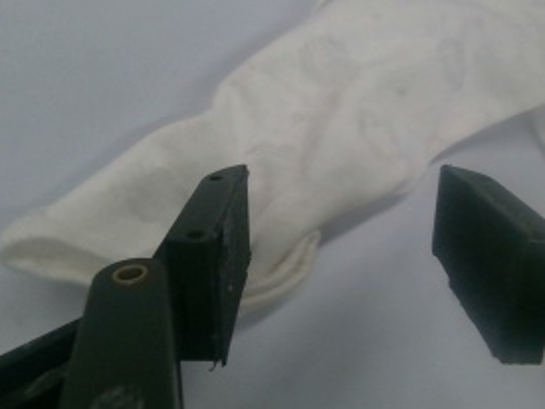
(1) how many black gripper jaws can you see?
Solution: Two
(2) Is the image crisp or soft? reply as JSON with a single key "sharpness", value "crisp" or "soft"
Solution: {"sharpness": "soft"}
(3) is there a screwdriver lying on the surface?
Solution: No
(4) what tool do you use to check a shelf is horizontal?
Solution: A spirit level
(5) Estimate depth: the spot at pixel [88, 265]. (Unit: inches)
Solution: 3.7 inches
